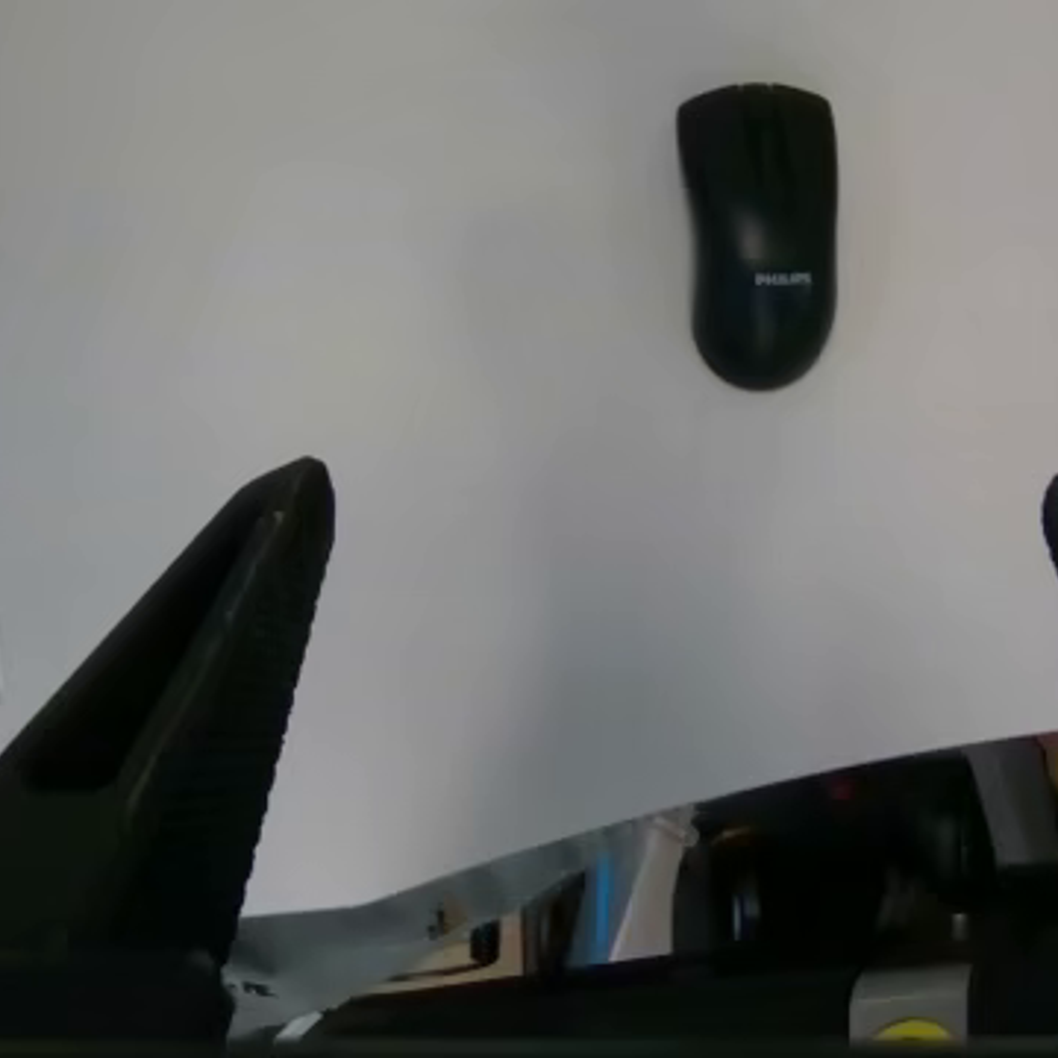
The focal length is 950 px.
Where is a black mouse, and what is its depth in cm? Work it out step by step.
Pixel: (753, 127)
Edge pixels: (752, 88), (777, 386)
Apparent size = √((777 − 752)² + (386 − 88)²) = 299 px
Actual size ≈ 10.8 cm
Distance = focal length × actual size ÷ apparent size = 950 × 10.8 ÷ 299 = 34.3 cm
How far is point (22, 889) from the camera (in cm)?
6.5
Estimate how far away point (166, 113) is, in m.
0.340
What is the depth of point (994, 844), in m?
0.421
